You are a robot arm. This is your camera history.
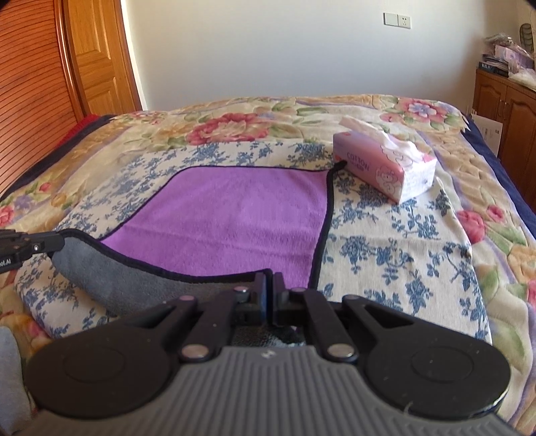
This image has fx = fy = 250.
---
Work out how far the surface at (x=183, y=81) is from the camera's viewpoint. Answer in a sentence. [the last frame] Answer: Relative to the camera, the surface at (x=183, y=81) sits at a depth of 160.8cm.
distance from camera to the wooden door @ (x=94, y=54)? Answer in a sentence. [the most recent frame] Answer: Seen from the camera, the wooden door @ (x=94, y=54) lies at a depth of 113.0cm.
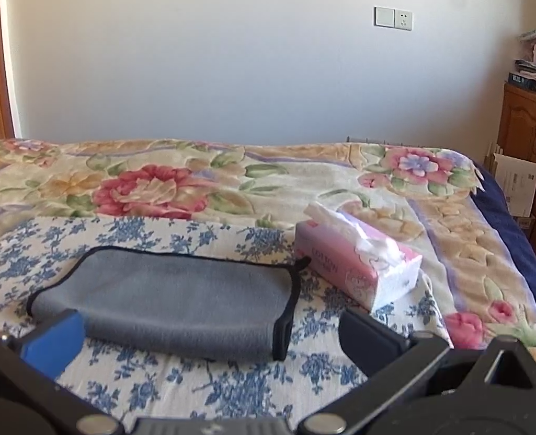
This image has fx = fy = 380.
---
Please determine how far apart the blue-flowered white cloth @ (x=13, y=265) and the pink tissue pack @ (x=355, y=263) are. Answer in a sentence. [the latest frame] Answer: A straight line from the blue-flowered white cloth @ (x=13, y=265) to the pink tissue pack @ (x=355, y=263) would be 49.0cm long.
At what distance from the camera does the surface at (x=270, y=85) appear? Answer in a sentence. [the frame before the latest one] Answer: From where the picture was taken, the surface at (x=270, y=85) is about 151.7cm away.
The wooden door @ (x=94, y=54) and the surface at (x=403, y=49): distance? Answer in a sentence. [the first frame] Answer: Between the wooden door @ (x=94, y=54) and the surface at (x=403, y=49), the distance is 209.4cm.
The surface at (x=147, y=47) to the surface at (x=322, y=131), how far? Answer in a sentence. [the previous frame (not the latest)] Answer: Between the surface at (x=147, y=47) and the surface at (x=322, y=131), the distance is 179.3cm.
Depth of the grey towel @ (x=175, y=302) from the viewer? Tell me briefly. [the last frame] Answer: The grey towel @ (x=175, y=302) lies at roughly 44.0cm from the camera.
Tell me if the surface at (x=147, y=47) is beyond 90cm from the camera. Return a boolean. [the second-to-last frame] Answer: true
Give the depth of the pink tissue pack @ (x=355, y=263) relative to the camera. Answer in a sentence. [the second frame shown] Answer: Relative to the camera, the pink tissue pack @ (x=355, y=263) sits at a depth of 45.6cm.
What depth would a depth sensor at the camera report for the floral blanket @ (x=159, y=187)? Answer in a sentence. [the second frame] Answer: The range from the camera to the floral blanket @ (x=159, y=187) is 83.4cm.
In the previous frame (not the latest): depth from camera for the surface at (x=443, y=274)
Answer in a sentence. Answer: In camera coordinates, the surface at (x=443, y=274) has a depth of 21.9cm.
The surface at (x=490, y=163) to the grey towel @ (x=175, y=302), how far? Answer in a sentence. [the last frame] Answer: The distance from the surface at (x=490, y=163) to the grey towel @ (x=175, y=302) is 164.1cm.
